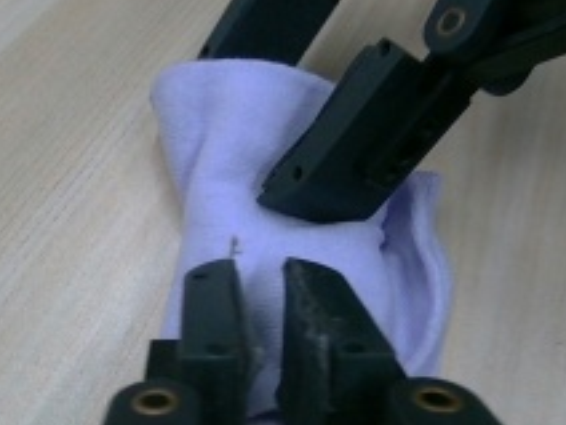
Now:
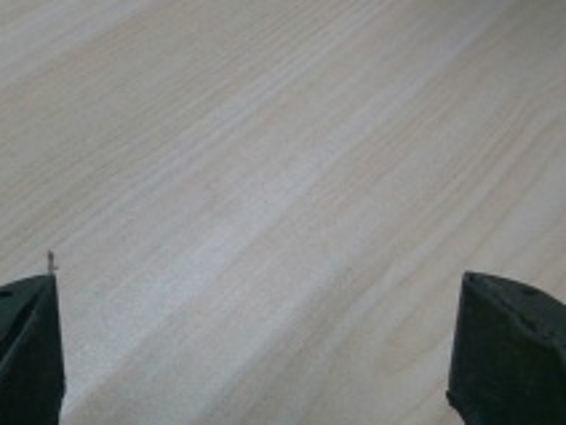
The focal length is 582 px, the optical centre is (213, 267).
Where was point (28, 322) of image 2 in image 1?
on the gripper
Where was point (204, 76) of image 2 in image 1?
out of view
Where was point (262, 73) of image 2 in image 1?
out of view
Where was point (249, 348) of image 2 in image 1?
out of view
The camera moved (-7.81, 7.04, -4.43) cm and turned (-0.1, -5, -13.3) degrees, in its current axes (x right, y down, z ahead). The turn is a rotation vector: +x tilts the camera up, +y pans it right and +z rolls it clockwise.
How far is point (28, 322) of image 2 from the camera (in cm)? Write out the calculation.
In image 1: it moves with the camera, so can't triangulate
Estimated depth ≈ 8.0 cm
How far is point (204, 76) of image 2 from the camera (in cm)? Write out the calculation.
In image 1: out of view, so can't triangulate
Estimated depth ≈ 17.0 cm
